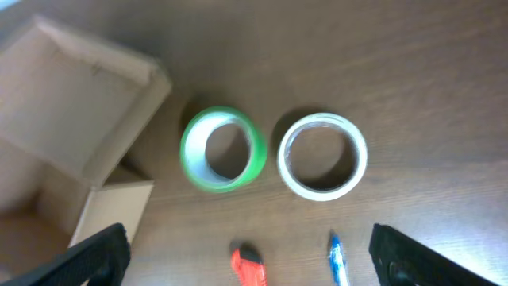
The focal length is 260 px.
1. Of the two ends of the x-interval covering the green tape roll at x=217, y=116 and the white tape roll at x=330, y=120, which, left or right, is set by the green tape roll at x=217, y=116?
Left
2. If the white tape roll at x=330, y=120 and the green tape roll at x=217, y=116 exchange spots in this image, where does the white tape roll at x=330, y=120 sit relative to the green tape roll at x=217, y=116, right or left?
Left
